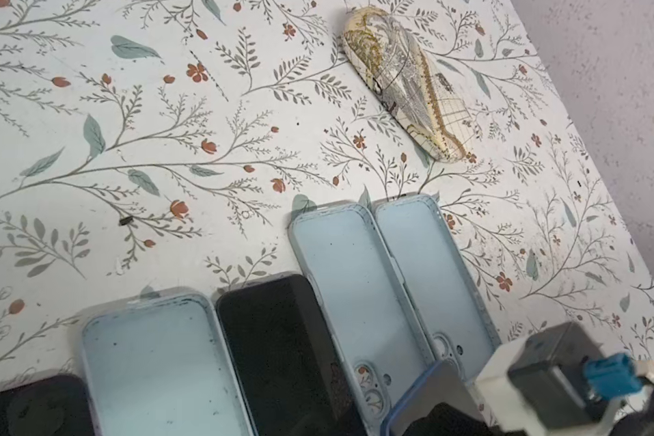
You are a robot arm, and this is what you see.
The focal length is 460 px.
Grasp planning: width of the beige patterned pouch? Report lengths in cm. Tell me briefly.
Answer: Best guess: 5.4 cm.
What's the camera's distance to the hollow case? Report lengths in cm. Tell me briefly.
Answer: That's 25.1 cm.
Give me a length estimate for the beige patterned pouch. Report lengths in cm. Tell me briefly.
Answer: It's 16.4 cm long.
How far does the hollow case at pixel (172,419) sit from the beige patterned pouch at pixel (402,79)? Report lengths in cm. Tell me briefly.
Answer: Roughly 31.6 cm.
i need the depth for the bare phone
Report lengths in cm. Tell me briefly.
Answer: 28.2 cm from the camera.
